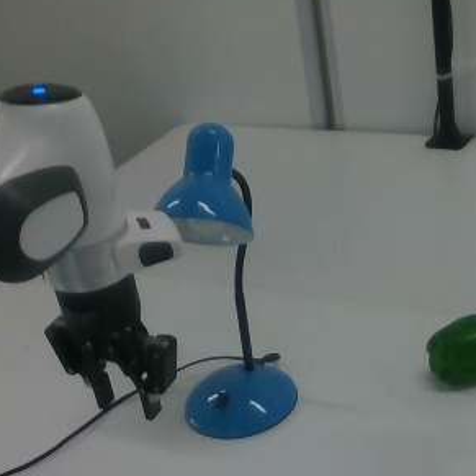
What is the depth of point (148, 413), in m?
1.017
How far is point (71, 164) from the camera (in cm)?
82.1
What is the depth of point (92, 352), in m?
0.978
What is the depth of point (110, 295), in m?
0.916
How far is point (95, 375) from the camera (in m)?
1.022
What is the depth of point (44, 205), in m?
0.782
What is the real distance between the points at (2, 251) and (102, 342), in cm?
21.9
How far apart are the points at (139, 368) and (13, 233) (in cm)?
25.1
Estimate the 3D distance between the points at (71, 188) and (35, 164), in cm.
3.3
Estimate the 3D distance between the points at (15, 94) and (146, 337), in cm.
26.2
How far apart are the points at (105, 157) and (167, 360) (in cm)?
21.6
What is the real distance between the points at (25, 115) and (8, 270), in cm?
12.6
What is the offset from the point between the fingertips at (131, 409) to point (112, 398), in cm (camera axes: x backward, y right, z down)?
-1.2, -2.3, -1.1
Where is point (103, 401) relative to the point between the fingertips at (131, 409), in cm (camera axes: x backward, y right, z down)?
0.1, -2.9, -0.9
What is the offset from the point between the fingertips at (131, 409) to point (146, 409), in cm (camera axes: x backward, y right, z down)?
2.8, 2.1, -0.2
